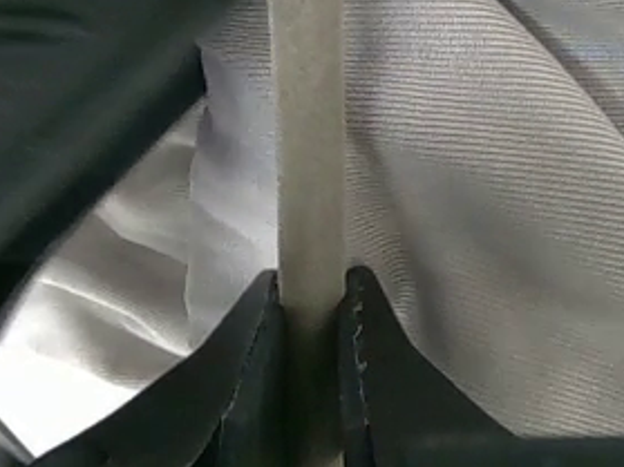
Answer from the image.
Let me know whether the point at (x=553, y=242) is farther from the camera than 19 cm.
no

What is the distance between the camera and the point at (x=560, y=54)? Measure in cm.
16

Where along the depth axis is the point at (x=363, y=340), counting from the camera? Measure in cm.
11

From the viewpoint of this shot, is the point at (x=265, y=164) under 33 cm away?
yes

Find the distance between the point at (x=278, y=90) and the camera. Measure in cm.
13

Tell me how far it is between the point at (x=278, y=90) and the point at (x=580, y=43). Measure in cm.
6

